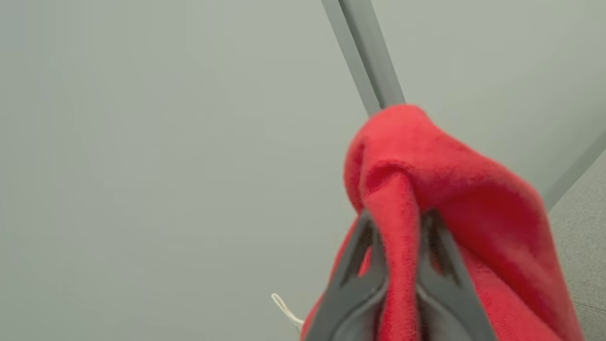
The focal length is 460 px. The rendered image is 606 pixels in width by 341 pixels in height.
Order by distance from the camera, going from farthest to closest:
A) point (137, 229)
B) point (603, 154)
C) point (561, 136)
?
point (561, 136), point (603, 154), point (137, 229)

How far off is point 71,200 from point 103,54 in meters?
0.160

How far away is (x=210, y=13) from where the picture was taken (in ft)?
1.954

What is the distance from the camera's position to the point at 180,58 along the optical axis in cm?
58.2

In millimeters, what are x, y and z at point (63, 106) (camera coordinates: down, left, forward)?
(-65, 245, 524)

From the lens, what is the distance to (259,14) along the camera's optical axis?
62.8 cm

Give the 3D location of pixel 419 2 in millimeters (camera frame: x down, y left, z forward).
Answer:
(-284, -195, 764)

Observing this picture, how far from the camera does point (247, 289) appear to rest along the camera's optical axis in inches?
25.45

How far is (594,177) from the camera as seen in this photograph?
625mm

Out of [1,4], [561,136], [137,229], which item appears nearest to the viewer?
[1,4]

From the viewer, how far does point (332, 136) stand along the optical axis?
27.58 inches

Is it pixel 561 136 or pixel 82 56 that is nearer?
pixel 82 56

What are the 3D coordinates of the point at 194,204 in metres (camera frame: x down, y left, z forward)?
(0.043, 0.132, 0.603)

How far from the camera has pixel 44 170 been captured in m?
0.520

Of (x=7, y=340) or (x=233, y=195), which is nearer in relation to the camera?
(x=7, y=340)

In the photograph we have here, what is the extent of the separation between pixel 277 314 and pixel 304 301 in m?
0.046

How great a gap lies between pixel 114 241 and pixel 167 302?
101 mm

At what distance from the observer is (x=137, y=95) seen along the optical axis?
561 millimetres

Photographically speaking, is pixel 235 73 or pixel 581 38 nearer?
pixel 235 73

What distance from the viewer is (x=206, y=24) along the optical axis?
0.594 meters

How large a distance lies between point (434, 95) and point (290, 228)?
356 millimetres

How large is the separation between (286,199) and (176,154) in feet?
0.532

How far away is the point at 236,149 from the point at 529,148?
26.32 inches
